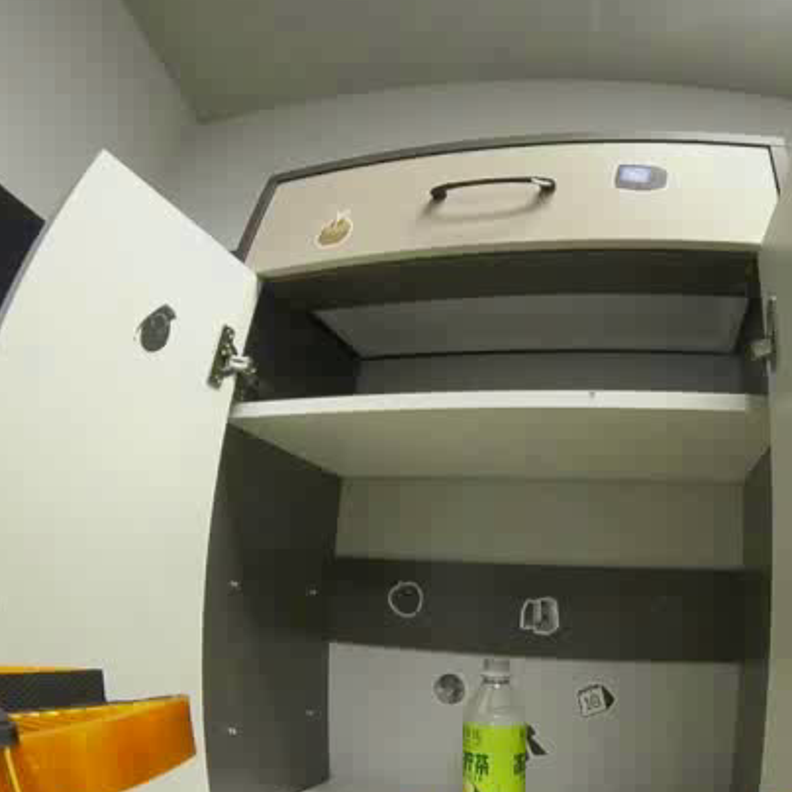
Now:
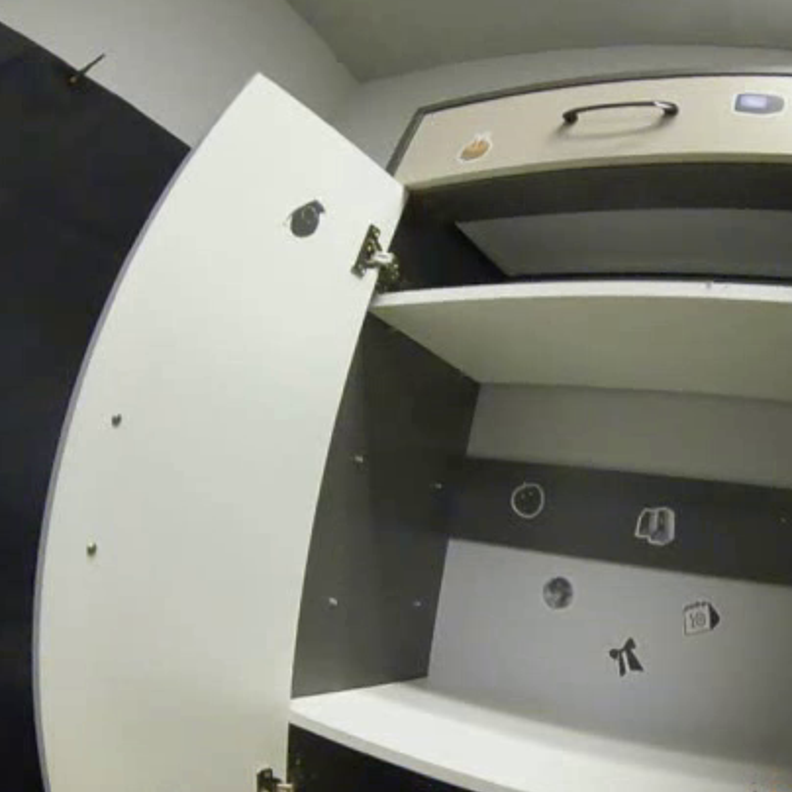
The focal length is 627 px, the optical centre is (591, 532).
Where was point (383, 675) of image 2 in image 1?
[289, 787]
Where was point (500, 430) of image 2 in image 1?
[369, 527]
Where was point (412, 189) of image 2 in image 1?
[266, 277]
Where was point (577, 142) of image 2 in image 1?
[446, 225]
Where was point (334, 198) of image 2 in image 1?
[185, 303]
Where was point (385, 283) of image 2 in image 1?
[243, 390]
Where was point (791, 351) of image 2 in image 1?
[669, 444]
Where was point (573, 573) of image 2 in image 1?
[461, 668]
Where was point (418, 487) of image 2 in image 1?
[293, 594]
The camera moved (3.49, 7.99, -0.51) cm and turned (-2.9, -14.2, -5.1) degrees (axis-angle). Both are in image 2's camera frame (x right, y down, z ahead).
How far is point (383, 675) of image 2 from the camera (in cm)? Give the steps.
In image 1: (289, 787)
Lens distortion: too large to triangulate
Estimated depth ≈ 67.2 cm
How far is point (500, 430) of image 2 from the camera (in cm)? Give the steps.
In image 1: (369, 527)
Lens distortion: too large to triangulate
Estimated depth ≈ 74.9 cm
